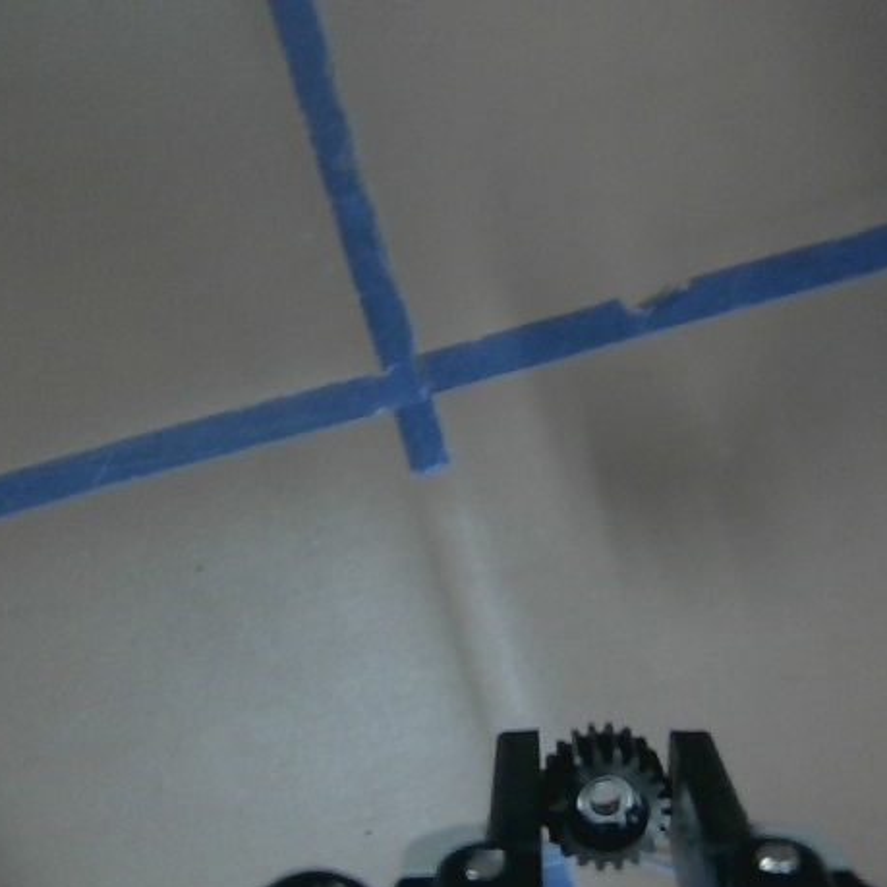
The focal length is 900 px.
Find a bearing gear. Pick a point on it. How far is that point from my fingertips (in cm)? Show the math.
Where the fingertips would meet: pixel (603, 787), depth ≈ 16.0 cm
Bearing gear: pixel (603, 781), depth ≈ 15.1 cm
Ahead = object depth - fingertip depth = 15.1 - 16.0 = -0.9 cm
Right of the fingertips ≈ -0.1 cm
Down from the fingertips ≈ -0.4 cm
Straight-line distance = sqrt(ahead^2 + right^2 + down^2) = sqrt((-0.9)^2 + (-0.1)^2 + (-0.4)^2) = 1.0 cm
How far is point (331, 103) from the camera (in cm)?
20.6
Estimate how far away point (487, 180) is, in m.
0.21
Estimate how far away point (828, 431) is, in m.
0.21
